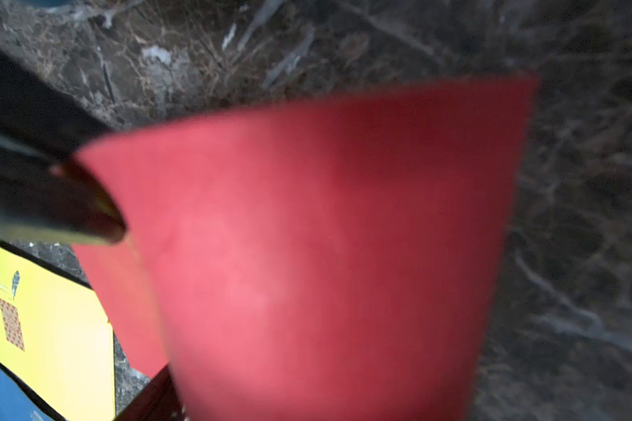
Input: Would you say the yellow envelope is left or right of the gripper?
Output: Left.
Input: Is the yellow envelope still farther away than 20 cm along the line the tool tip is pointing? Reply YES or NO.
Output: NO.
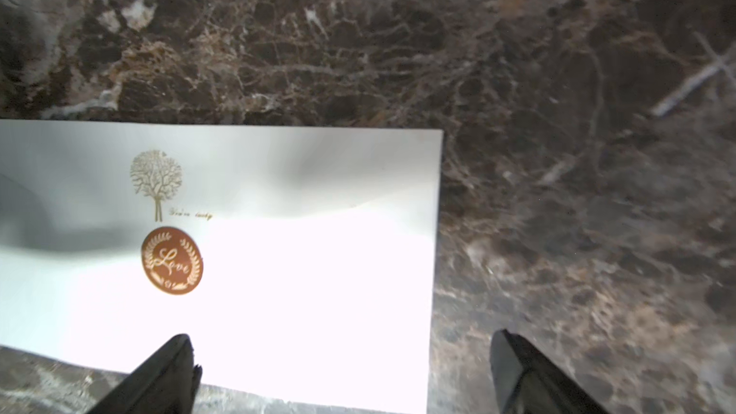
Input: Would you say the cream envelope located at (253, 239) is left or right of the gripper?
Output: Left.
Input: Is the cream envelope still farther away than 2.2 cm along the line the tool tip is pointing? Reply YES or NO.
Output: YES.
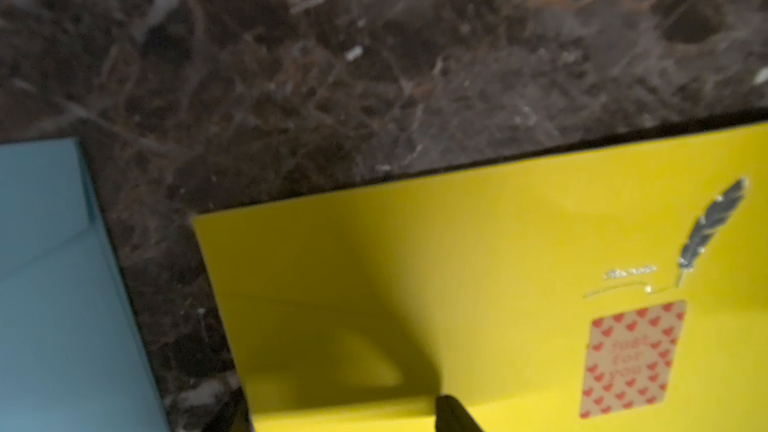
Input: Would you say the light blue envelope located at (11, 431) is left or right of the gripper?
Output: Left.
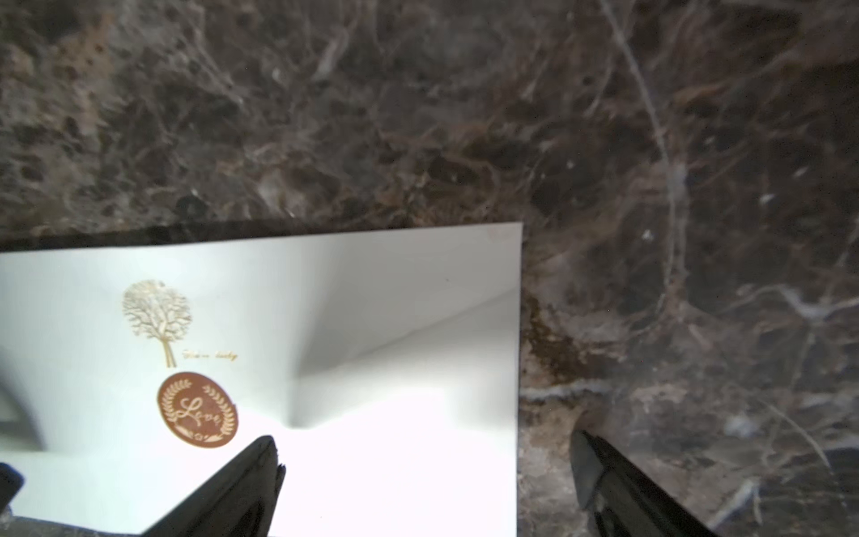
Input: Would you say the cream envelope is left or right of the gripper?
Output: Left.
